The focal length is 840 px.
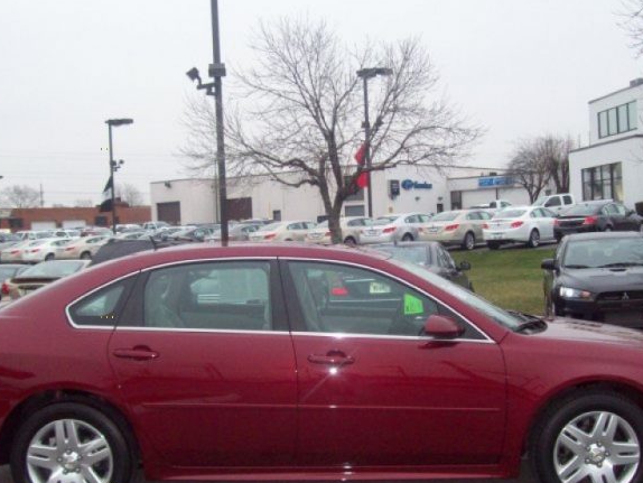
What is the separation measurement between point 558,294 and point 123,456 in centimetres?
784

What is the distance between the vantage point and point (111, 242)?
10771 millimetres

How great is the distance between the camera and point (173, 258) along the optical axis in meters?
5.05

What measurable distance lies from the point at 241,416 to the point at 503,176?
70.7m

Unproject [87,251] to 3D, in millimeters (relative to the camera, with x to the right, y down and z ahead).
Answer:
(-11868, 515, 42828)

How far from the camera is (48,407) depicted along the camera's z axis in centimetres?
476

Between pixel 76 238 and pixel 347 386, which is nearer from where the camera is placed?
pixel 347 386

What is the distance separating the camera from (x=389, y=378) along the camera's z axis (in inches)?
183

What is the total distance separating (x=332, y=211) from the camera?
87.4ft

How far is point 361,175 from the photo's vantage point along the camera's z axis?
26751mm

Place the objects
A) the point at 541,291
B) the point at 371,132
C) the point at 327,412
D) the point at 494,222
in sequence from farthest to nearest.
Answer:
the point at 494,222 > the point at 371,132 > the point at 541,291 > the point at 327,412

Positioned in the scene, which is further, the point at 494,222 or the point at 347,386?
the point at 494,222

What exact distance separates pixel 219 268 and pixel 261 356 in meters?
0.63

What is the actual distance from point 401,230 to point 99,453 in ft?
101

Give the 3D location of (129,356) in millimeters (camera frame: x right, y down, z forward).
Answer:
(-1084, 651, 4741)

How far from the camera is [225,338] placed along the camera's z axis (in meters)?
4.76

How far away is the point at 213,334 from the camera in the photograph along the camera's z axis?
4785 mm

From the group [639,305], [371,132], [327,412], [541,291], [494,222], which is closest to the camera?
[327,412]

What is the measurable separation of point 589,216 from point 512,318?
2646cm

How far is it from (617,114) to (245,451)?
54143 millimetres

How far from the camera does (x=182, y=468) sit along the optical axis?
188 inches

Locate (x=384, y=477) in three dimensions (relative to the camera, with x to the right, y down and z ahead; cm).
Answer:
(35, 132, 468)

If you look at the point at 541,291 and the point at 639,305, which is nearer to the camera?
the point at 639,305
